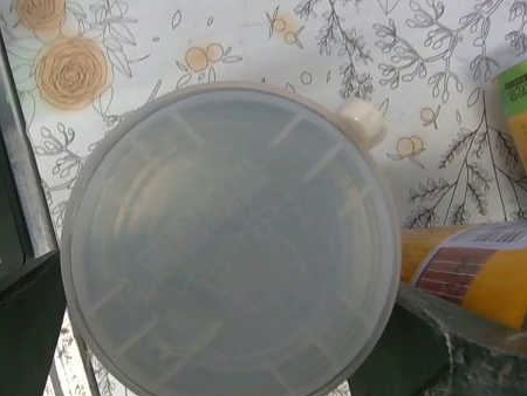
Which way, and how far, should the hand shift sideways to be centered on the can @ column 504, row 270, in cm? right by 6.7
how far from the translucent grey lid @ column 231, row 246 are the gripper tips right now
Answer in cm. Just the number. 6.4
